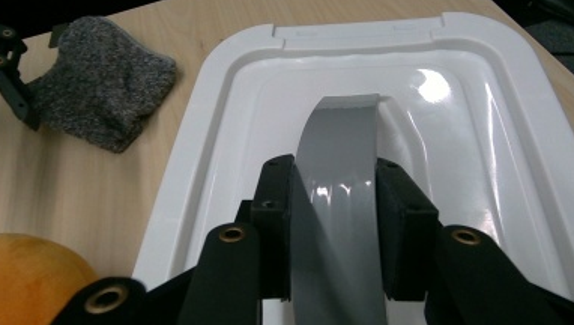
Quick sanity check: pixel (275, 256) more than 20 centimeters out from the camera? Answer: No
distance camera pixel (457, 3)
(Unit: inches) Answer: Maybe 14.8 inches.
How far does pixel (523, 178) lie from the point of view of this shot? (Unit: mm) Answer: Looks like 127 millimeters.
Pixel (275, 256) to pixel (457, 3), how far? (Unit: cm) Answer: roughly 42.1 centimeters
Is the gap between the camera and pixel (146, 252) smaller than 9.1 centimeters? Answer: No
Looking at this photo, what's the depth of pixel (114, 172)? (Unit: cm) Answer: Roughly 31.6 centimeters from the viewpoint.
